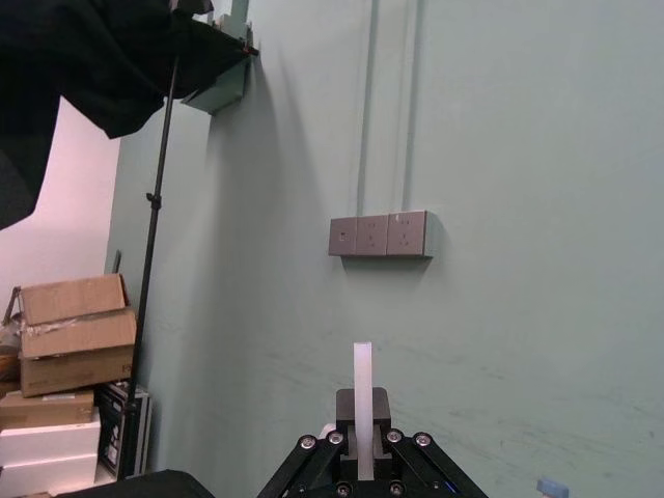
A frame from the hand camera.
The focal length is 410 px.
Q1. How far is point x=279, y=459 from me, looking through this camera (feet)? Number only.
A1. 3.5

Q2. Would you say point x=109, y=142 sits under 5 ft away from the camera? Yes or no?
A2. No.

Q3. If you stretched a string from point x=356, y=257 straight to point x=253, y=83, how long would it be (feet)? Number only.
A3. 2.6

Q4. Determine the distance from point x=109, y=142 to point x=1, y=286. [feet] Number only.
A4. 3.2

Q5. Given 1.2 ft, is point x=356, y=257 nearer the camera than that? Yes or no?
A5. No.

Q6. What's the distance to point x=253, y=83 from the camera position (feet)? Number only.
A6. 4.5

